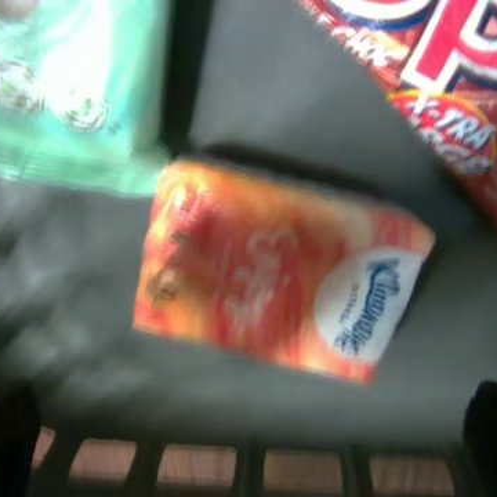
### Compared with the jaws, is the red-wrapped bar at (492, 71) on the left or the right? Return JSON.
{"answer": "right"}

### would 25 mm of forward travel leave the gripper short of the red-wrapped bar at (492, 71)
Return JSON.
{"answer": true}

